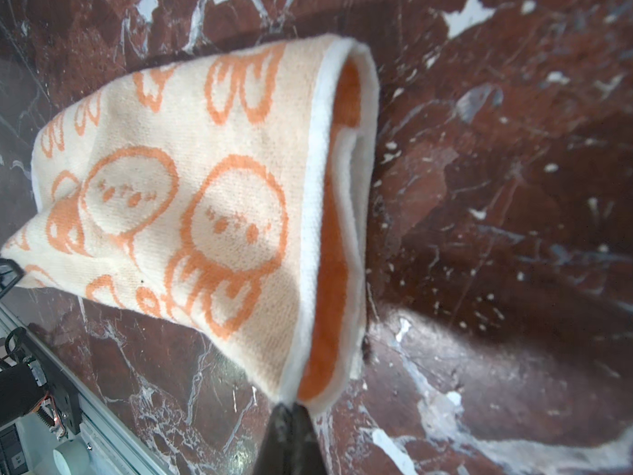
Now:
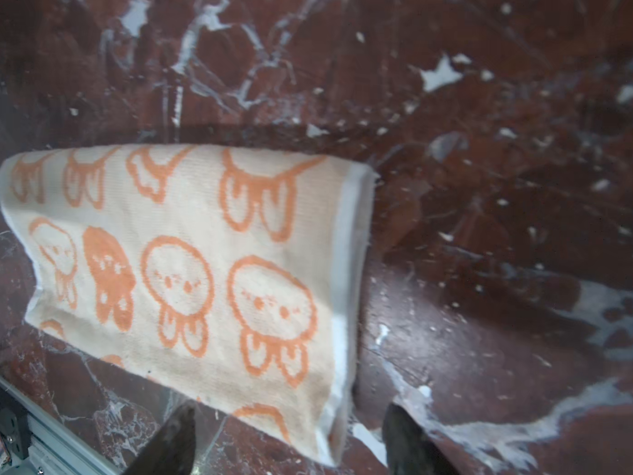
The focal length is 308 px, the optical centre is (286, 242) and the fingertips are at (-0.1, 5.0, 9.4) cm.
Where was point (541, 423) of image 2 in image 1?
[607, 449]
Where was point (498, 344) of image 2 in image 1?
[547, 346]
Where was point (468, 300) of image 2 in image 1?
[507, 291]
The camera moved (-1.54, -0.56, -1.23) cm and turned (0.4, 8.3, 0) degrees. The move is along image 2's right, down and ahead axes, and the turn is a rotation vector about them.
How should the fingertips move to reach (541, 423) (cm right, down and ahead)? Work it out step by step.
In image 1: (607, 449)
Lens distortion: small
Corrected for the turn = (607, 449) rotated by (-0.4, -8.3, 0) degrees = (527, 426)
Shift in x = 527 − 541 = -14 px
Pixels from centre = 527 − 286 = 241 px
Depth = (focal length × move right − pixels from centre × move ahead) ÷ shift = (308 × (-1.54) − 241 × (-1.23)) ÷ (-14) = (-474.32 − (-296.43)) ÷ (-14) = -177.89 ÷ (-14) = 12.7 cm
Right of the camera ≈ 10.6 cm
Down from the camera ≈ 7.0 cm
From the fingertips = (right, down, depth) − fingertips = (10.6, 7.0, 12.7) − (-0.1, 5.0, 9.4) = (10.7, 2.0, 3.3) cm
Between the fingers? no
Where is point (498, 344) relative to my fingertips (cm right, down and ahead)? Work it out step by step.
In image 1: (547, 346)
Lens distortion: small
Corrected for the turn = (547, 346) rotated by (-0.4, -8.3, 0) degrees = (479, 338)
Shift in x = 479 − 498 = -19 px
Pixels from centre = 479 − 286 = 193 px
Depth = (focal length × move right − pixels from centre × move ahead) ÷ shift = (308 × (-1.54) − 193 × (-1.23)) ÷ (-19) = (-474.32 − (-237.39)) ÷ (-19) = -236.93 ÷ (-19) = 12.5 cm
Right of the camera ≈ 8.7 cm
Down from the camera ≈ 3.9 cm
From the fingertips = (right, down, depth) − fingertips = (8.7, 3.9, 12.5) − (-0.1, 5.0, 9.4) = (8.8, -1.1, 3.1) cm
Between the fingers? no
